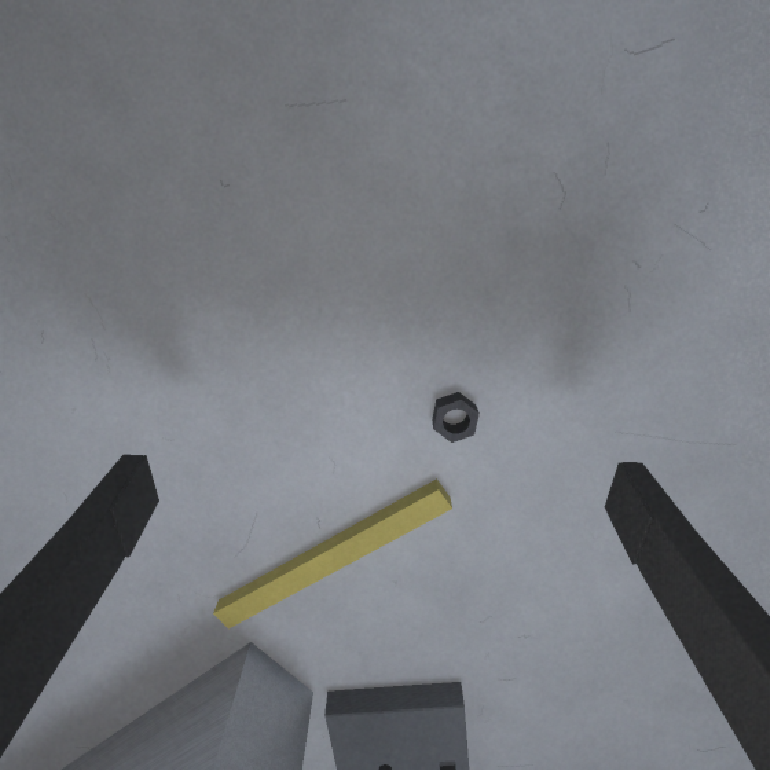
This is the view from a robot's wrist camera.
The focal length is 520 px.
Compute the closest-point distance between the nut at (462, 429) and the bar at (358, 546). 1.7 cm
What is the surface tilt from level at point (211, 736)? 90°
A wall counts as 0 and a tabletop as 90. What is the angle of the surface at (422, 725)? 90°
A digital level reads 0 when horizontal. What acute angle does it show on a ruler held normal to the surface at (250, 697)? 0°
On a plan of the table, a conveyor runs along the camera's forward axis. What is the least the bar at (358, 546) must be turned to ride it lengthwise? 55°
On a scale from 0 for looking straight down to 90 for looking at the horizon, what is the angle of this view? 22°
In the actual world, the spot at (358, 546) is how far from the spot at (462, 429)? 5.5 cm
